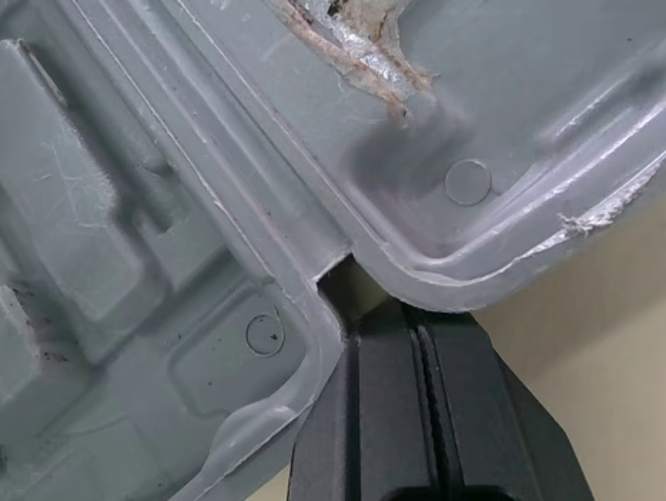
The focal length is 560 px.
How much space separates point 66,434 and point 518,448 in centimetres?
9.1

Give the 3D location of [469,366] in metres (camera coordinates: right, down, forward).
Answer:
(0.018, 0.015, 0.075)

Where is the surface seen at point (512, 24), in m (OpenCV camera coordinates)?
(0.030, -0.038, 0.094)

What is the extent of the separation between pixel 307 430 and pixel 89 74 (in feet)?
0.279

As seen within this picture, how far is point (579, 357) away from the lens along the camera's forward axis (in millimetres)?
93

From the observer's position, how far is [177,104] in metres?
0.100

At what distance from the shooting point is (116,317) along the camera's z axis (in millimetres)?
104

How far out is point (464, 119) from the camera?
9.4cm

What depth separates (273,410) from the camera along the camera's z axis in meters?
0.086

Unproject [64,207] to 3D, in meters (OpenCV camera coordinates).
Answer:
(-0.051, -0.008, 0.108)

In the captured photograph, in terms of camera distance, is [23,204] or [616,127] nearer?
[616,127]

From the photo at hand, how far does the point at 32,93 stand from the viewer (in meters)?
0.114

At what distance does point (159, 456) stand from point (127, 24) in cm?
8.2

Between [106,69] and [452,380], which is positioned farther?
[106,69]

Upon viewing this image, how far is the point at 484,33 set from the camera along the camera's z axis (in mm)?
95

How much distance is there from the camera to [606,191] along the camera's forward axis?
7.5 centimetres

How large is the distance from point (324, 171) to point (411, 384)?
3.8 cm

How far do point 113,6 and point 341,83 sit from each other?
1.93 inches

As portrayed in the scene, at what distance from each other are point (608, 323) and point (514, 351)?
0.016 m

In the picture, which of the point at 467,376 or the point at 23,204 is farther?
the point at 23,204

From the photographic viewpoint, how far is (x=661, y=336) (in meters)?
0.090
